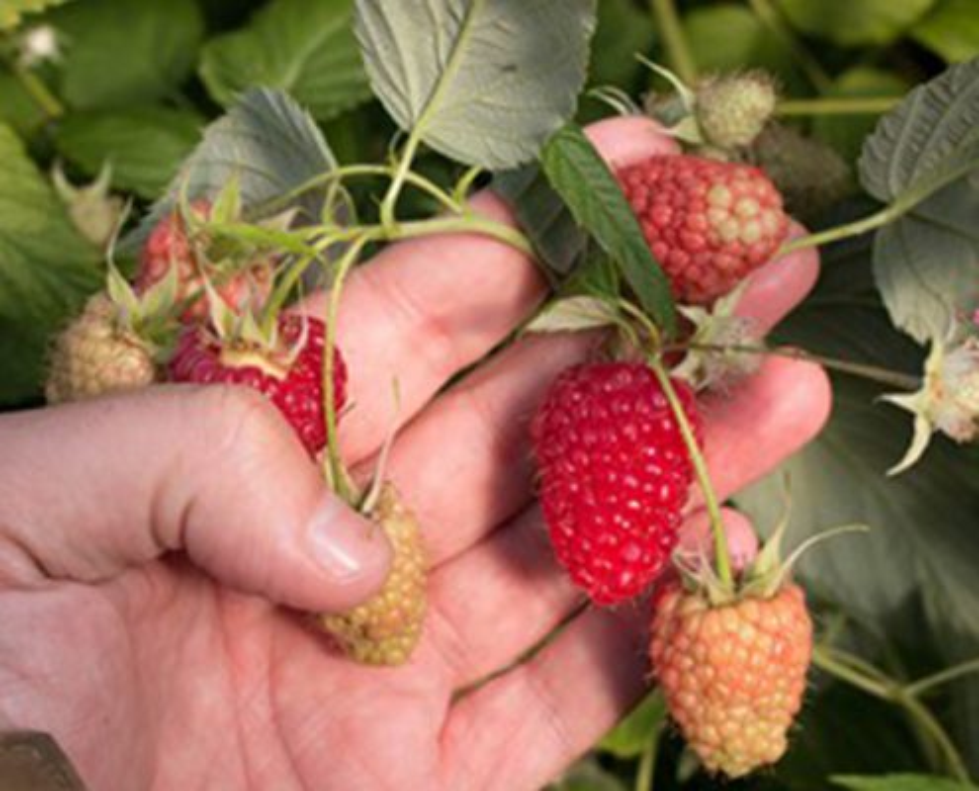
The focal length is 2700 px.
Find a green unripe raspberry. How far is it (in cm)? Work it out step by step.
Position in the image: (734, 109)
Edges: (701, 131), (772, 84)
Apparent span = √((772 - 701)² + (131 - 84)²) = 85 px
Physical span ≈ 1.2 cm
Distance = focal length · physical span / apparent span = 2700 · 1.2 / 85 = 38.1 cm
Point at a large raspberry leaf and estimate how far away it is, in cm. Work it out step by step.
Position in the image: (250, 159)
Edges: (125, 240), (317, 127)
Apparent span = √((317 - 125)² + (240 - 127)²) = 223 px
Physical span ≈ 3.1 cm
Distance = focal length · physical span / apparent span = 2700 · 3.1 / 223 = 37.5 cm
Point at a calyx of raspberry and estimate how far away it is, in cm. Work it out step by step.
Position in the image: (718, 345)
Edges: (707, 388), (734, 289)
Apparent span = √((734 - 707)² + (388 - 289)²) = 103 px
Physical span ≈ 1.4 cm
Distance = focal length · physical span / apparent span = 2700 · 1.4 / 103 = 36.7 cm
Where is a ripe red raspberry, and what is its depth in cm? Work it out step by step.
Position in the image: (612, 475)
Edges: (608, 362), (616, 602)
Apparent span = √((616 - 608)² + (602 - 362)²) = 240 px
Physical span ≈ 3.2 cm
Distance = focal length · physical span / apparent span = 2700 · 3.2 / 240 = 36.0 cm
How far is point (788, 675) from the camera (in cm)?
35.5
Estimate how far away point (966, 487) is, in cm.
40.6
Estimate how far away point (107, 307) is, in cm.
35.3
